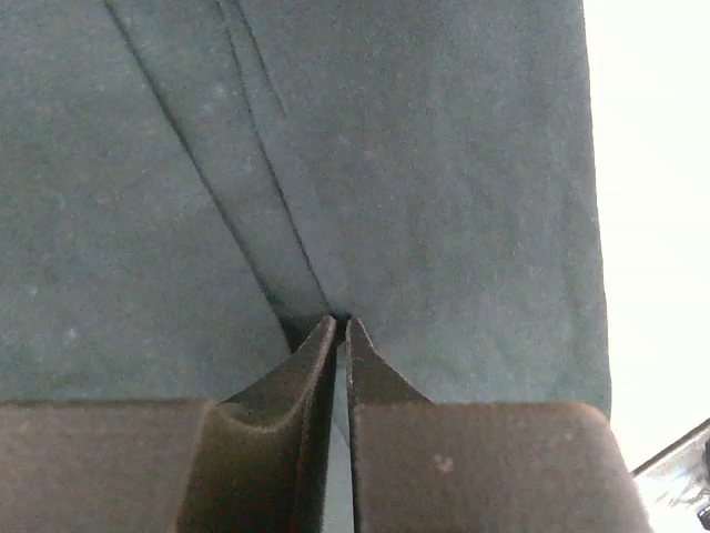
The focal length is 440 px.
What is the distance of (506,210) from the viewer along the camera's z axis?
0.515ft

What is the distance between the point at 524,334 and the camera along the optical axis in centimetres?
18.4

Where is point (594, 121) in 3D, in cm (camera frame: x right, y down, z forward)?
(8.4, -5.3, 15.3)

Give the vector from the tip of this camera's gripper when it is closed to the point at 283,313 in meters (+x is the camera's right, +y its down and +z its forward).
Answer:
(-0.019, -0.005, -0.002)

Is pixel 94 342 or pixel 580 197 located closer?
pixel 94 342

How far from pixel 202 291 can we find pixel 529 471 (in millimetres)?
120

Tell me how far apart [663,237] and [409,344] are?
12.5cm

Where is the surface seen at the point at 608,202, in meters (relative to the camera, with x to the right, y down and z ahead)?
(0.099, -0.027, 0.170)

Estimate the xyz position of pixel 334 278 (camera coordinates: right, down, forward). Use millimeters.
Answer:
(-8, 2, 144)

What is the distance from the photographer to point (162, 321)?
133mm

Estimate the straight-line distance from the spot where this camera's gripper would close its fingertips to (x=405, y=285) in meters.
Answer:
0.027

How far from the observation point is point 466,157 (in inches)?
5.67

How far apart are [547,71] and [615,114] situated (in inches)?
1.43

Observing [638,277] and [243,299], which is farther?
[638,277]

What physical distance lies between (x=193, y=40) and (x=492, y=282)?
126 millimetres

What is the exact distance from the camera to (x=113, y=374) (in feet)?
0.437

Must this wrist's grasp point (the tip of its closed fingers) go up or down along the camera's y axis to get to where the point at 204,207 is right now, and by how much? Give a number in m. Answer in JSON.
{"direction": "up", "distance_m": 0.038}

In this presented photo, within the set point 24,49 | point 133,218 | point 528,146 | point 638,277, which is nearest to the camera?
point 24,49

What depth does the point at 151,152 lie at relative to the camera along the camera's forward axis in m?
0.116

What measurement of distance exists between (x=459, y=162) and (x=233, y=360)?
0.100 metres

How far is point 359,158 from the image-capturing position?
134mm

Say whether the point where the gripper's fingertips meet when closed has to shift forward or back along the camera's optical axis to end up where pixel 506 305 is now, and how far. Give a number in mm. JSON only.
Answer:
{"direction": "forward", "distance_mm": 25}

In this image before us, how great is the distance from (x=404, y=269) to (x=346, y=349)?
48mm

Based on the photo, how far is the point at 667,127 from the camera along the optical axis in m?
0.165

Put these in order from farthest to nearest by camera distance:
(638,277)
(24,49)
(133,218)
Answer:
1. (638,277)
2. (133,218)
3. (24,49)

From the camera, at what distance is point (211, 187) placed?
12.5cm
